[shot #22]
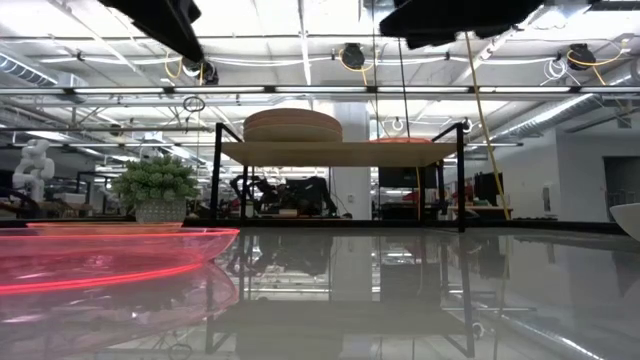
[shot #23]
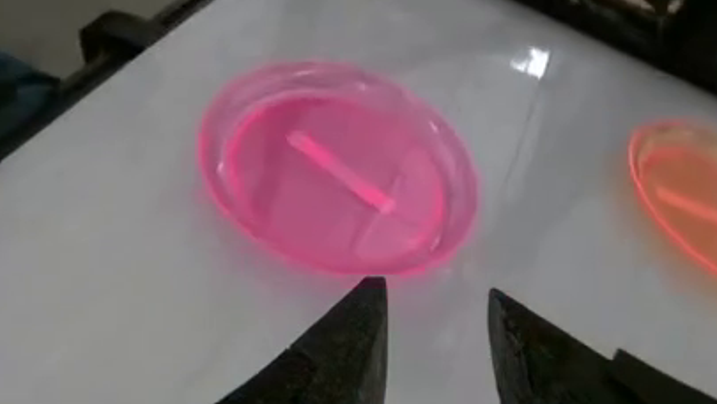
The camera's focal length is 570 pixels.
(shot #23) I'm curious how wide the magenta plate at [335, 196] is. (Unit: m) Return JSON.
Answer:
{"value_m": 0.158}
